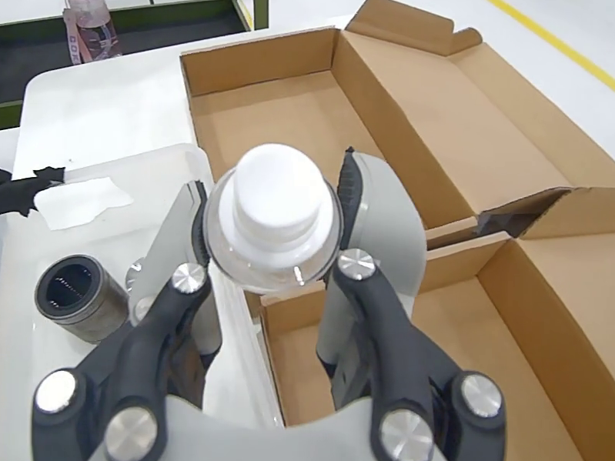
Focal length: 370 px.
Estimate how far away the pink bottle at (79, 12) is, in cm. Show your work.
True size ≈ 9.6 cm
Edge pixels: (63, 18), (106, 5)
Size in pixels = √((106 - 63)² + (18 - 5)²) = 45 px
Depth = focal length × true size / size in pixels = 370 × 9.6 / 45 = 78.9 cm
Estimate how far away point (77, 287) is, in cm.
30.5
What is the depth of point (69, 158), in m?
0.448
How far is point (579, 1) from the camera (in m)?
2.070
